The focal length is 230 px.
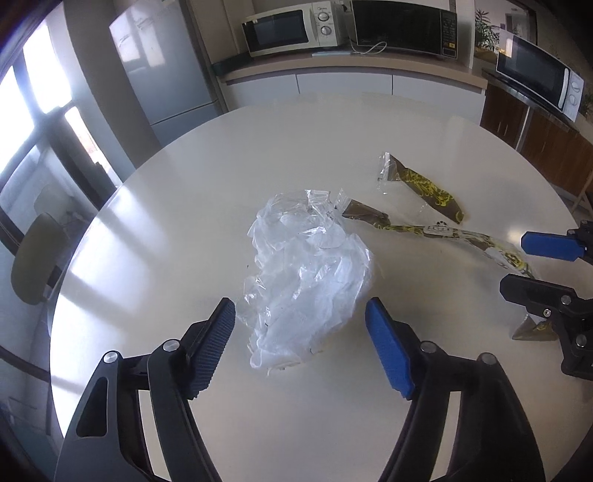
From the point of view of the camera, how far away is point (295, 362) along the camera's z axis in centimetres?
11.0

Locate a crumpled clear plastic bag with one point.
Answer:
(307, 274)

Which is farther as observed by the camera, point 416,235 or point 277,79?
point 277,79

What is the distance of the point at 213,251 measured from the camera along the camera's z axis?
0.640 ft

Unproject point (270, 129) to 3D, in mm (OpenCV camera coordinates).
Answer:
(-47, -180, 322)

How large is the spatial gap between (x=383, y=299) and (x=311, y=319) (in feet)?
0.190

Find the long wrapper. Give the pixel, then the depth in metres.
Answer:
(444, 231), 0.161 metres

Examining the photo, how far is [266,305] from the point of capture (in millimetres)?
124

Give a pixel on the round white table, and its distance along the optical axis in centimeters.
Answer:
(185, 207), 24.4 centimeters

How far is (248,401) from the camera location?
0.386ft

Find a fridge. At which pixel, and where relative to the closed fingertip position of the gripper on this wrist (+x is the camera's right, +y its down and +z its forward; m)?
[166, 70], offset (-0.645, -0.880, 0.585)

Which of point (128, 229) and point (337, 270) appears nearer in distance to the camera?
point (337, 270)

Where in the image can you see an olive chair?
[33, 259]

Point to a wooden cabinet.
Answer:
[537,129]

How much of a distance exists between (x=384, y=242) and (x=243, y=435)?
17.1 cm

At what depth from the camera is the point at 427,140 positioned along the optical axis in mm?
245

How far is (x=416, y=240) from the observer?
163 millimetres

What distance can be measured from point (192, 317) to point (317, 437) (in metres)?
0.126

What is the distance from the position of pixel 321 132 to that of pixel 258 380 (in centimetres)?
29.8

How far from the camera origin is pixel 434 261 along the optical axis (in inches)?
5.90

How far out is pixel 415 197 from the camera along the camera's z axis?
188 millimetres

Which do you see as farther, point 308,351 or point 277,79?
point 277,79

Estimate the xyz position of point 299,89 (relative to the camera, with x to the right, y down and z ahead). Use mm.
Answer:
(-1, -669, 820)
